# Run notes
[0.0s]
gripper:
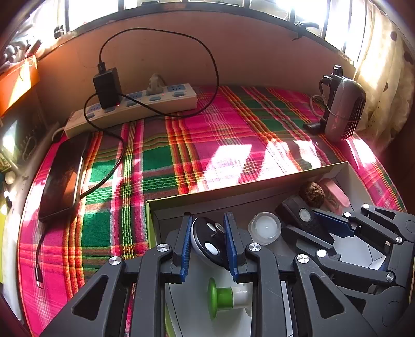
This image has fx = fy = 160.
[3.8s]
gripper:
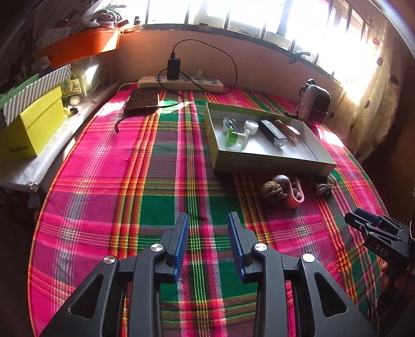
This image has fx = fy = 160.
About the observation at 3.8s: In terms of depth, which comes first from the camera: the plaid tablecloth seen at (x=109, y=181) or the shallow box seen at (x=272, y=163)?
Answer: the plaid tablecloth
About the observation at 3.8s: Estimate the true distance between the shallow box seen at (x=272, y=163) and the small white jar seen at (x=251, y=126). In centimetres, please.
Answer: 10.3 centimetres
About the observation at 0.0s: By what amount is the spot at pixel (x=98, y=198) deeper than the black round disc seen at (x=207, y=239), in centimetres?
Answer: 4.4 centimetres
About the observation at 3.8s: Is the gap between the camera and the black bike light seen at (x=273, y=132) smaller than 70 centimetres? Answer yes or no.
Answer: yes
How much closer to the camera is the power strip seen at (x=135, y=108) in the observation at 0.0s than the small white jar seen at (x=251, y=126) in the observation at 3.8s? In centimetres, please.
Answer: 5.4 centimetres
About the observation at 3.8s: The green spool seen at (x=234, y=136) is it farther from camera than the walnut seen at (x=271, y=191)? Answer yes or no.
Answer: yes
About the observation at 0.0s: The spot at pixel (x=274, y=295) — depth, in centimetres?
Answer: 4.6 centimetres
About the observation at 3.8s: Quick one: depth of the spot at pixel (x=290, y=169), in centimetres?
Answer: 22.3 centimetres
